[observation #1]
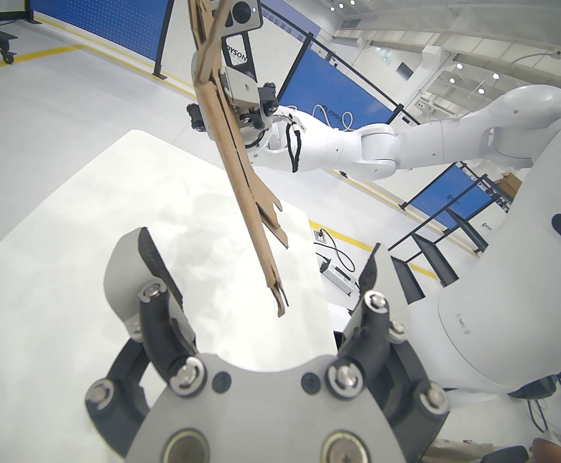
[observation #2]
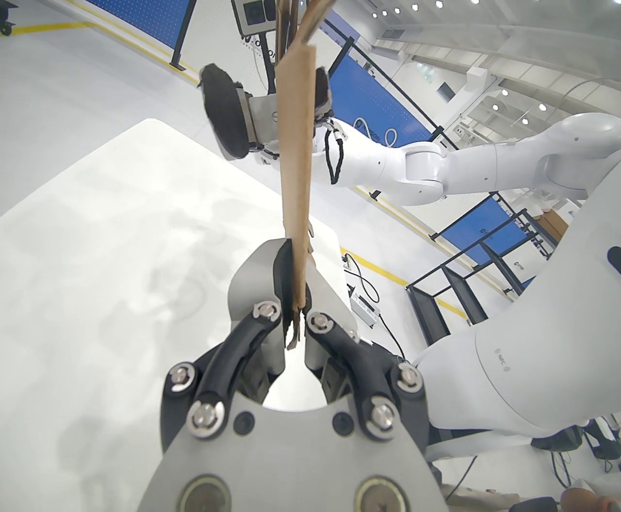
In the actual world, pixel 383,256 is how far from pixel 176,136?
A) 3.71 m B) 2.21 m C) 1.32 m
B)
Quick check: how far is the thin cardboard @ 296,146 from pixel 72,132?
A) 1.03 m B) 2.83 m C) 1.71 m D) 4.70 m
C)
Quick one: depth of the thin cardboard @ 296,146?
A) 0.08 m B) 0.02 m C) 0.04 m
A)
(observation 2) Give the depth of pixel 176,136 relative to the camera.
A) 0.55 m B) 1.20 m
A)
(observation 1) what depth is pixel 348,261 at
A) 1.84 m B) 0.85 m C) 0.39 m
A)
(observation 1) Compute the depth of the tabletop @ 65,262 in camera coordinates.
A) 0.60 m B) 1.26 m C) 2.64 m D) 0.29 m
D)
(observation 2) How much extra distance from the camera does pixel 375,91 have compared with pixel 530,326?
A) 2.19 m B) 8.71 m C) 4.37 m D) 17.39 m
A)
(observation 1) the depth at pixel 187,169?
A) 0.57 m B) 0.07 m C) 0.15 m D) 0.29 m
A)
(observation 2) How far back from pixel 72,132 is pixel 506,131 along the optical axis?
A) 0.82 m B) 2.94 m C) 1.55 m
B)
